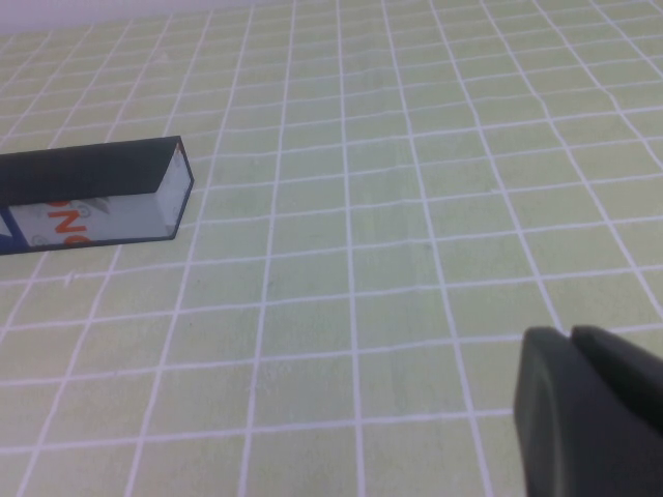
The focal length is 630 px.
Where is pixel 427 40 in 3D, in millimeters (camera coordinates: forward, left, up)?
(598, -92, 209)

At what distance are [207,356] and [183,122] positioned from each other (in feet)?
0.89

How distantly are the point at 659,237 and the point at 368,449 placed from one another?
0.21 m

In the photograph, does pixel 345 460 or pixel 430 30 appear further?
pixel 430 30

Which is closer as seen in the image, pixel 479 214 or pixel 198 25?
pixel 479 214

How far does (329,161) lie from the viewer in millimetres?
455

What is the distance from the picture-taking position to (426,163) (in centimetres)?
43.9

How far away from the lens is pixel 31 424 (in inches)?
12.07

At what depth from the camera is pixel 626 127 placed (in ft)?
1.46

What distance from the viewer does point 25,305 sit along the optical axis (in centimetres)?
37.4

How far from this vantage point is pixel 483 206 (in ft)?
1.29

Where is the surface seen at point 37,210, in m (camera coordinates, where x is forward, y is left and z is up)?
(0.392, 0.181, 0.032)

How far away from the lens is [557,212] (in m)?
0.38

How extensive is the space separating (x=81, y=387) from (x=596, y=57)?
18.55 inches

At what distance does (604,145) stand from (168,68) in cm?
40.9

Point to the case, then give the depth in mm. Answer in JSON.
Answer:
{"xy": [94, 191], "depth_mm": 389}

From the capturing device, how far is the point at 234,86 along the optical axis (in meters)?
0.57

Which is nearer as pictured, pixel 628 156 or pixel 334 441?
pixel 334 441
